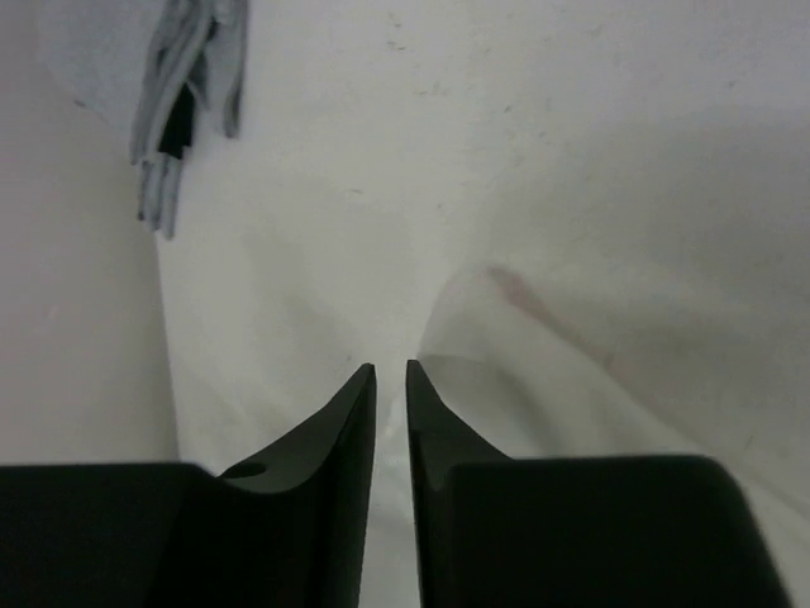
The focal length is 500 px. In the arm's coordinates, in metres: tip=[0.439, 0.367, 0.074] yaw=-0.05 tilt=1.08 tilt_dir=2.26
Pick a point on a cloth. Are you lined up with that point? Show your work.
Cloth: pixel (130, 60)
Going straight down, the gripper lands at: (500, 347)
Offset right in the image ≈ -0.276 m
Offset up in the image ≈ 0.158 m
Image right, in the arm's axes = (cos(yaw), sin(yaw)) = (cos(-0.05), sin(-0.05)) = (0.999, -0.050)
Image up, in the arm's axes = (-sin(yaw), cos(yaw)) = (0.050, 0.999)
Move = offset right × image right + offset up × image up = -0.276 × (0.999, -0.050) + 0.158 × (0.050, 0.999) = (-0.268, 0.172) m
New position = tip + move = (0.439, 0.367) + (-0.268, 0.172) = (0.171, 0.539) m
Length of the move = √((-0.268)² + 0.172²) = 0.318 m
Lined up (within 0.02 m)? 0.318 ≥ 0.02, so no
